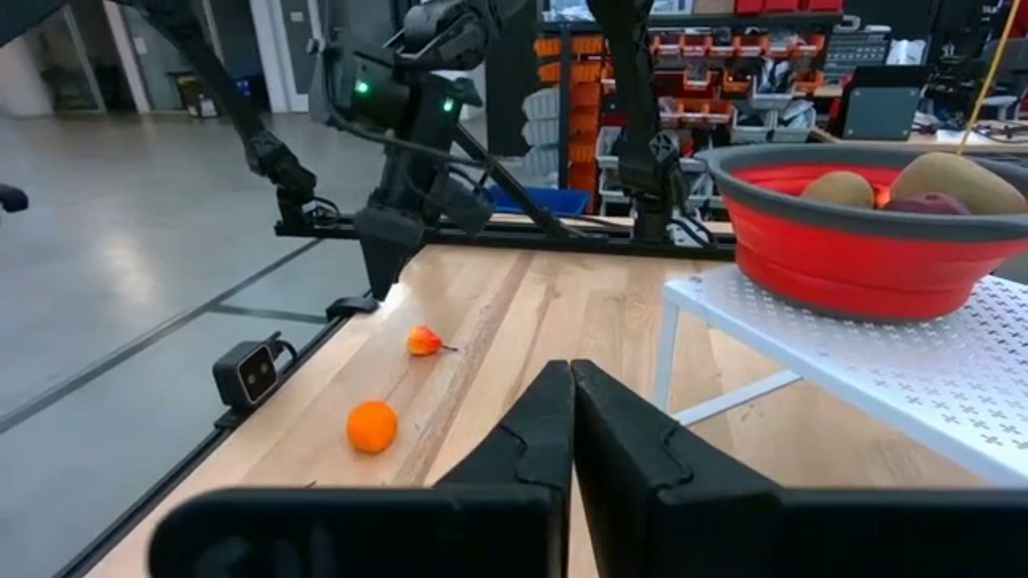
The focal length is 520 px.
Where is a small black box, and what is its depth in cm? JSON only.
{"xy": [249, 373], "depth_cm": 46.2}
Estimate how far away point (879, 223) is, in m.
0.263
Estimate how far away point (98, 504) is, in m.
1.392
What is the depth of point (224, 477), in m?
0.398
